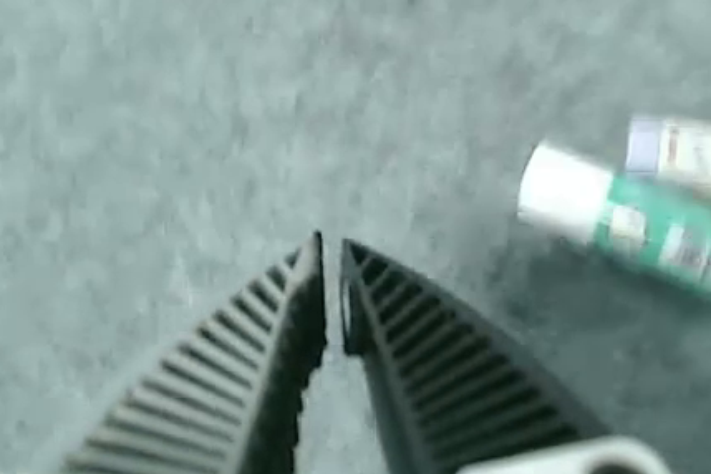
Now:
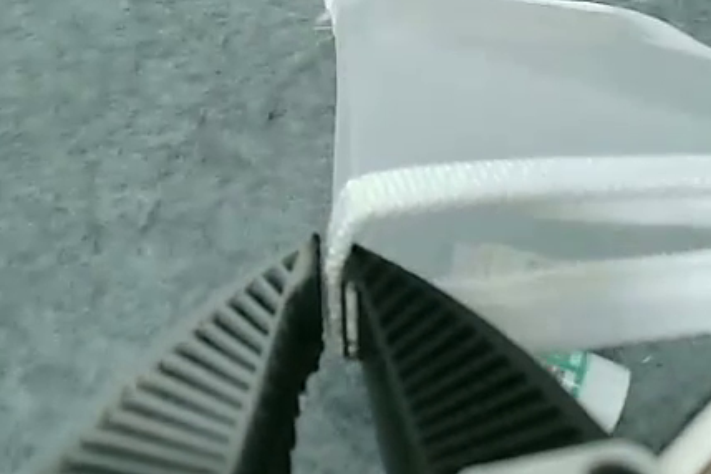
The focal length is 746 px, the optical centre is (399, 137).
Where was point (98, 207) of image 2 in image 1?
[242, 103]
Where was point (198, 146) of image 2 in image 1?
[339, 33]
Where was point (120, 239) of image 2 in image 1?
[266, 134]
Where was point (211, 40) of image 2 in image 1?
out of view
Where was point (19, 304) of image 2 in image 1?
[174, 201]
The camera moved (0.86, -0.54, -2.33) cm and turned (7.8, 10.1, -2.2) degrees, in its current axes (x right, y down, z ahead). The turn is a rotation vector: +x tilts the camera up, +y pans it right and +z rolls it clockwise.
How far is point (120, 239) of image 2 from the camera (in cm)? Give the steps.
Match in image 1: (266, 134)
Lens distortion: small
Without the rotation = (266, 134) rotated by (-7.8, -10.1, 2.2) degrees = (121, 231)
Parallax in y = 231 − 239 = -8 px, too small to triangulate
Estimated depth ≈ 24.2 cm
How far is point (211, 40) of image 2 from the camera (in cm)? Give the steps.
Match in image 1: out of view, so can't triangulate
Estimated depth ≈ 29.0 cm
